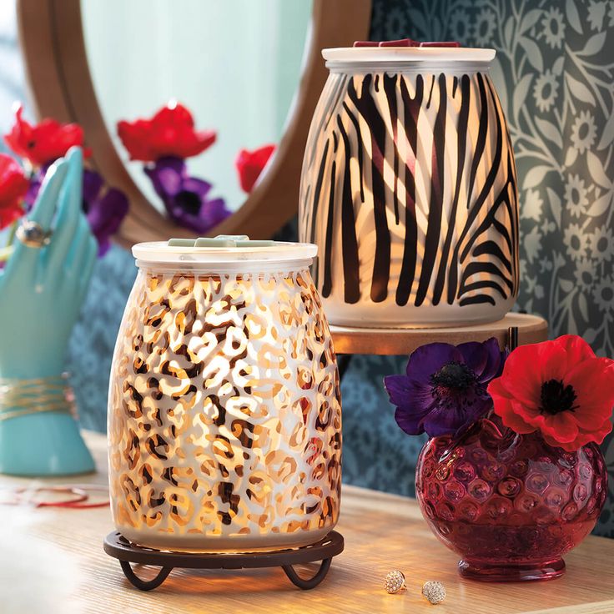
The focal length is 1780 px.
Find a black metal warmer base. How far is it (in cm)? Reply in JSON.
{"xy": [223, 561], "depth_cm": 107.0}
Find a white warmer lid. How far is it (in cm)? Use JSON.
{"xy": [223, 251], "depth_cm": 105.9}
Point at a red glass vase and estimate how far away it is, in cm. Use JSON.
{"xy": [509, 500], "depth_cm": 109.0}
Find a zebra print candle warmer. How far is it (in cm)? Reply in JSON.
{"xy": [411, 190], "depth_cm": 116.7}
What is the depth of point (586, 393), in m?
1.09
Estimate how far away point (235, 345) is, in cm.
105.9
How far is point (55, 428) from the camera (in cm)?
148.3
